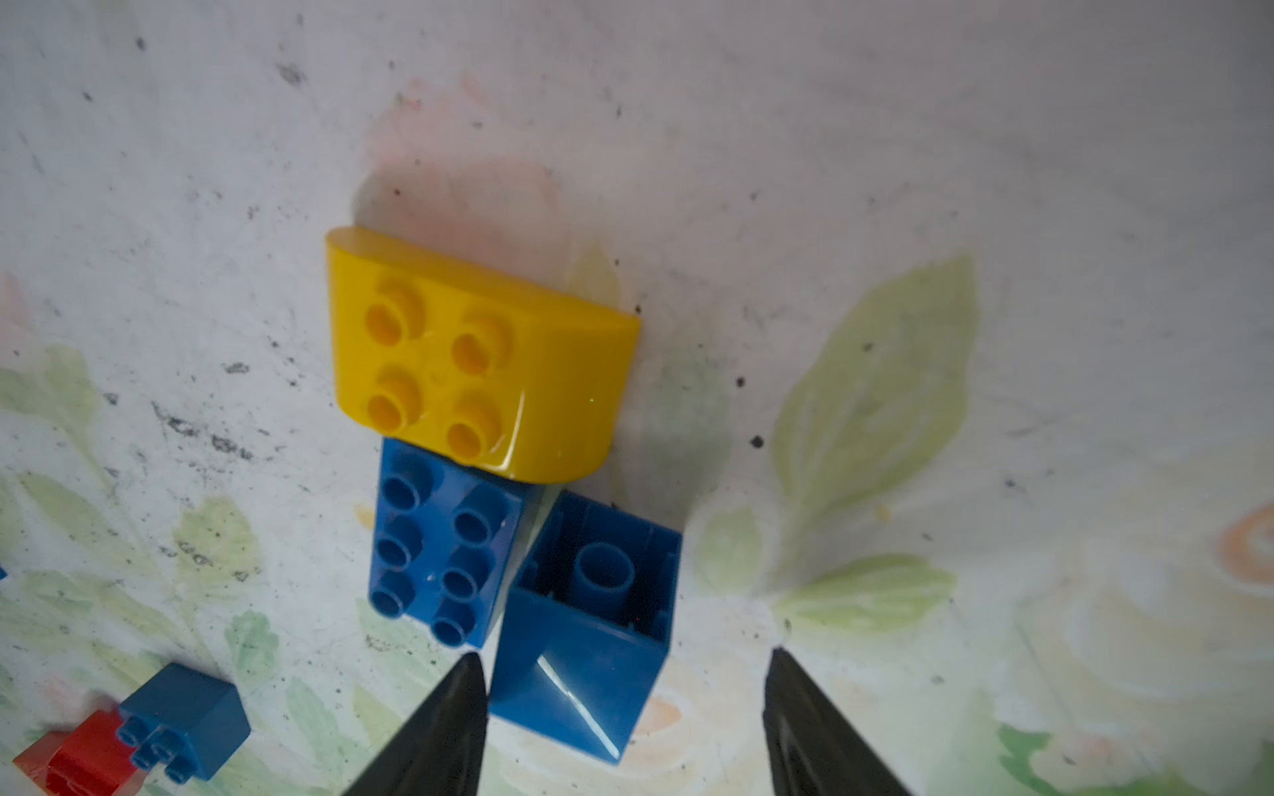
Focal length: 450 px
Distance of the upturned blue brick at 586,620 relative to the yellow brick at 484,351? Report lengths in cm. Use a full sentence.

The distance of the yellow brick at 484,351 from the upturned blue brick at 586,620 is about 5.0 cm.

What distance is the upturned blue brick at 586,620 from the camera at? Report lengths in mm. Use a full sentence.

Measured from the camera, the upturned blue brick at 586,620 is 84 mm away.

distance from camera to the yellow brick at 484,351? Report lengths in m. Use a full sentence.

Relative to the camera, the yellow brick at 484,351 sits at a depth of 0.078 m.

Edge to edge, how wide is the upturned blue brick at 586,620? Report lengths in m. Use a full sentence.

From the image, the width of the upturned blue brick at 586,620 is estimated at 0.031 m.

